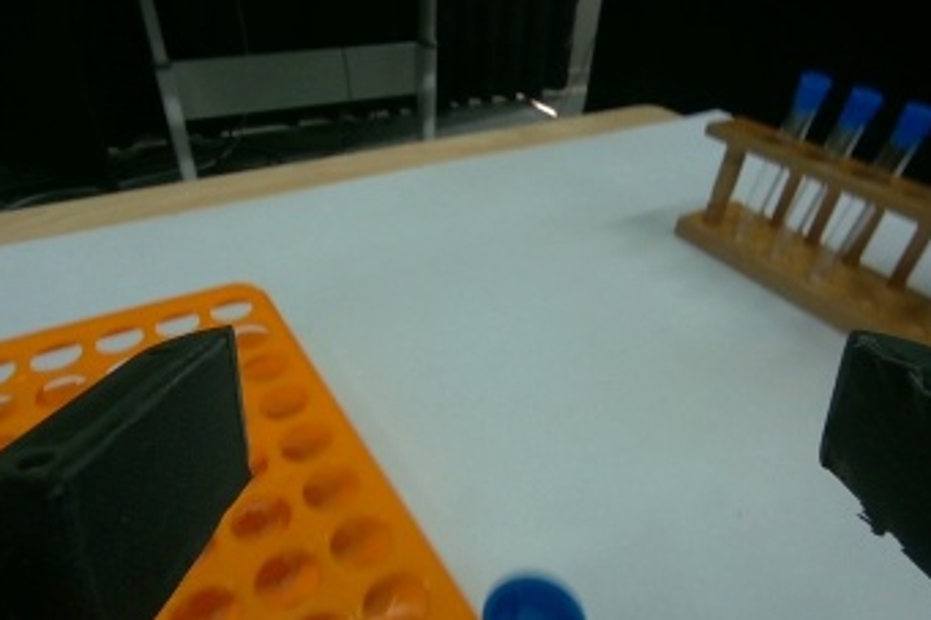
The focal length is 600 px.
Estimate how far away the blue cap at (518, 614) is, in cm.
9.8
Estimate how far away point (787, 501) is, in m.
0.258
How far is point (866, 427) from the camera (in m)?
0.079
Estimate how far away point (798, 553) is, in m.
0.238
